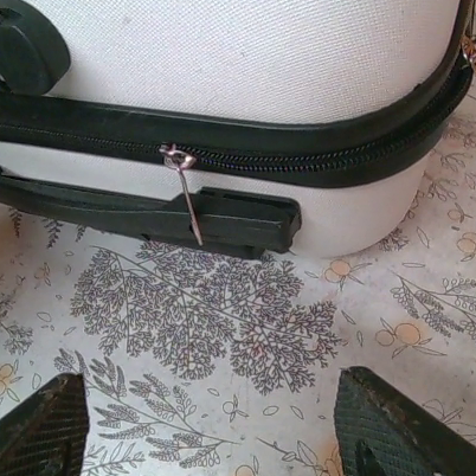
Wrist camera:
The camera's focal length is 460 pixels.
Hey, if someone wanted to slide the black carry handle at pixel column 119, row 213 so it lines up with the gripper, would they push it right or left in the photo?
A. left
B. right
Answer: B. right
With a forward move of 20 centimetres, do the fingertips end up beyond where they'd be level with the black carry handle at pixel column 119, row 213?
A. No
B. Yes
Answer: B. Yes
